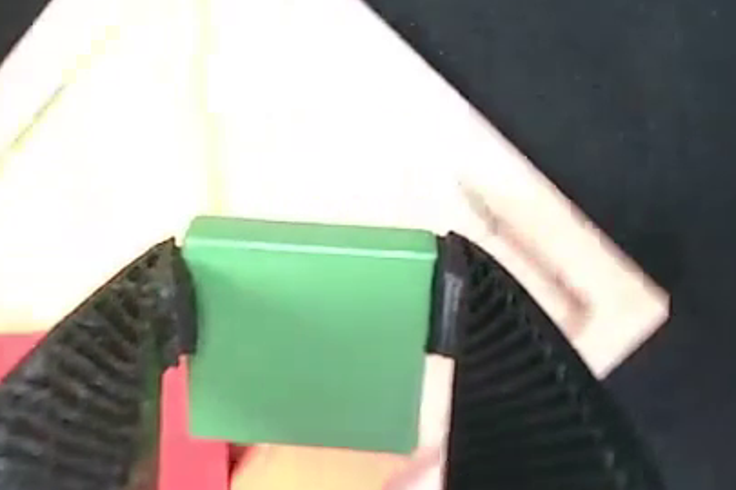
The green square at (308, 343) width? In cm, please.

Roughly 3.5cm.

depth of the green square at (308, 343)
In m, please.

Roughly 0.126m.

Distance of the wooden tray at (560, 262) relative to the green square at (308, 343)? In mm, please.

Roughly 59mm.

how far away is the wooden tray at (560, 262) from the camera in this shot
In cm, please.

Roughly 15.9cm.

